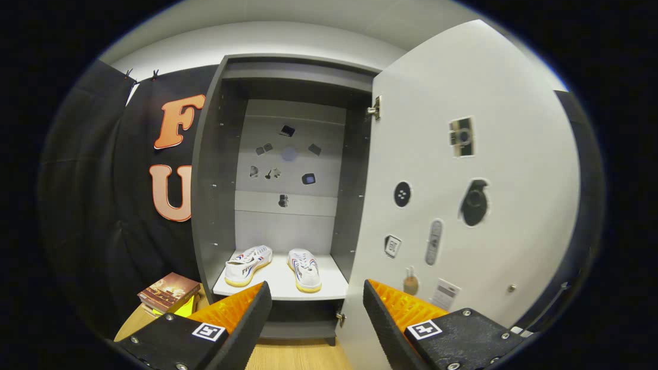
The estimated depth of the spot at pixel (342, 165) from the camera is 25.7 in.
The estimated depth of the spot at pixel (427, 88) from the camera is 8.9 in.
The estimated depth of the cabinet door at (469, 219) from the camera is 6.2 in.
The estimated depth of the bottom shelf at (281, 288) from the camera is 15.6 in.
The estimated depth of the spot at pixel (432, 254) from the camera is 7.7 in.
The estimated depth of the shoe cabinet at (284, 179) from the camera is 25.1 in.
